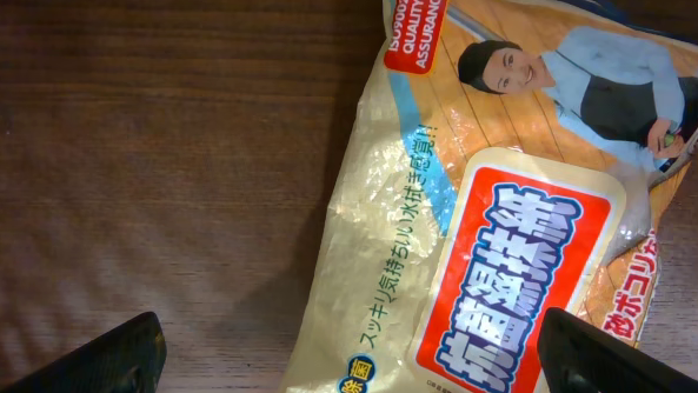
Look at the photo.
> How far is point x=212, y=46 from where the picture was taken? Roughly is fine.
15 cm.
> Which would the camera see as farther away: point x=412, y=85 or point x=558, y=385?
Point x=412, y=85.
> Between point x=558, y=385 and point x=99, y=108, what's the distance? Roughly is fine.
19 cm.
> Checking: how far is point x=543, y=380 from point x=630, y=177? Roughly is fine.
8 cm.
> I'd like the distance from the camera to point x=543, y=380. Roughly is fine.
14 cm.
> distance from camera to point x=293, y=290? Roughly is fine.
18 cm.
